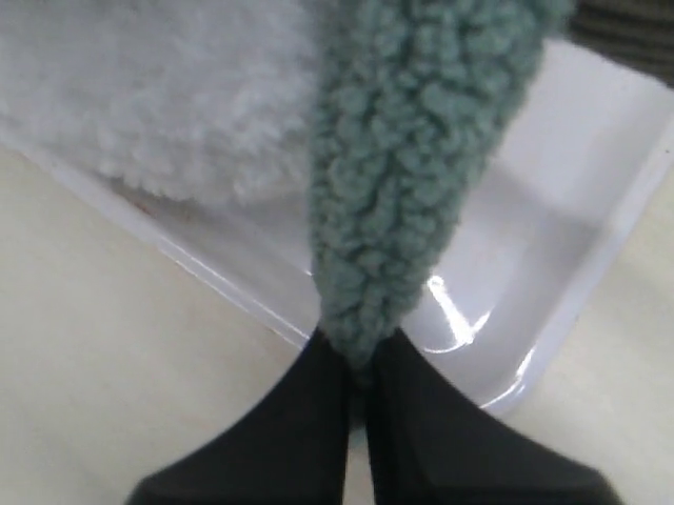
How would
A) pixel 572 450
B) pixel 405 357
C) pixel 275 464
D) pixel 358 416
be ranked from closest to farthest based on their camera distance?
pixel 275 464 < pixel 405 357 < pixel 358 416 < pixel 572 450

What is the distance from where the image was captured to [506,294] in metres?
0.159

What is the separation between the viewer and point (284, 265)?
0.164 m

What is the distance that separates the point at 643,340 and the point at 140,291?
15.5cm

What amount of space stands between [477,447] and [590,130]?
0.436 ft

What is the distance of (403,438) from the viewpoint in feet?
0.220

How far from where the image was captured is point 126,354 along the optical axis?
0.165 metres

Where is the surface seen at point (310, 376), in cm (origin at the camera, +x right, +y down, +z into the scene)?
(-0.4, 2.4, 8.7)

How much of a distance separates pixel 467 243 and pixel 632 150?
0.059 metres

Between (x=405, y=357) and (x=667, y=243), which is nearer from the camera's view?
(x=405, y=357)

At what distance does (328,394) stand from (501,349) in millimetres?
91

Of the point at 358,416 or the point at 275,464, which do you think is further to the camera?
the point at 358,416

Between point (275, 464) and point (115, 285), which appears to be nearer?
point (275, 464)

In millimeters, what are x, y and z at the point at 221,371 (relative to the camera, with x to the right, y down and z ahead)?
(-35, 44, 162)

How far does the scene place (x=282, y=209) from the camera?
16.7 centimetres

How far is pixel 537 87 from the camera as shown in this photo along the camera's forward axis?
0.169 meters

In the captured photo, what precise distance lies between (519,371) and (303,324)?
2.60 inches

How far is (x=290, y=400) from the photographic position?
7.9 centimetres

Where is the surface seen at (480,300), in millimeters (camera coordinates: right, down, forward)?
(44, 21, 159)

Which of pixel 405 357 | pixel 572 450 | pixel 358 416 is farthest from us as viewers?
pixel 572 450

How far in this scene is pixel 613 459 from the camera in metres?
0.150

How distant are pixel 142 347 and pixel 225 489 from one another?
123 mm

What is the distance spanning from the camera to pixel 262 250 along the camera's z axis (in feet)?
0.544
